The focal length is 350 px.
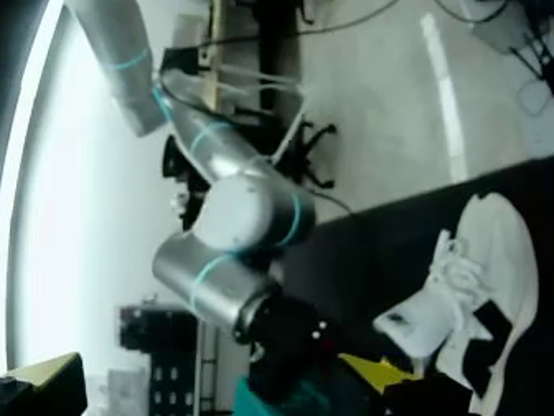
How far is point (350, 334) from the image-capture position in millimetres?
635

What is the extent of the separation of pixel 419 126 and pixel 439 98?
18.2 centimetres

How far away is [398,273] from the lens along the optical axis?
20.96 inches

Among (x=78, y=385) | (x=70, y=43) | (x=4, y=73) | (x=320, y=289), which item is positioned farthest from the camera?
(x=70, y=43)

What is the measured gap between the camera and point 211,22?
3.370m

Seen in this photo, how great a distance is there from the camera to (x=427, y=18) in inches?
55.66

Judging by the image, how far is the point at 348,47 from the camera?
7.062 feet

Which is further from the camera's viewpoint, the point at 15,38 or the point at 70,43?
the point at 70,43

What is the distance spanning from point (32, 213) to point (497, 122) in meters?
3.495

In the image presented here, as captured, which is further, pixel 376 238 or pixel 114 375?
pixel 114 375

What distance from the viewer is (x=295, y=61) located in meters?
3.035

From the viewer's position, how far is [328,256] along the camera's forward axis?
0.761 metres

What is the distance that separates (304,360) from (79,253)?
9.930 feet

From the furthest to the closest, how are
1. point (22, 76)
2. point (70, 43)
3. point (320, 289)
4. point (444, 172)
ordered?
point (70, 43) → point (22, 76) → point (444, 172) → point (320, 289)

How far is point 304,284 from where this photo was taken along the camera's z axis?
0.864 m

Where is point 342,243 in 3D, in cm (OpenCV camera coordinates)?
(13.6, 7.2, 71.4)

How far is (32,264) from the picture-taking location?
259.8cm

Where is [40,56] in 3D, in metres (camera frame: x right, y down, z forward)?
(-2.200, -1.537, 2.574)

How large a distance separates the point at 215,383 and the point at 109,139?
2.592m

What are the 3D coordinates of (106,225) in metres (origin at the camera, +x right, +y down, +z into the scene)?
(-1.536, 0.147, 2.881)

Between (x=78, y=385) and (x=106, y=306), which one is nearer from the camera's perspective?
(x=78, y=385)

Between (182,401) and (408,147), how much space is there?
2.526 m

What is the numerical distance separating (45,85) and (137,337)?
106.78 inches
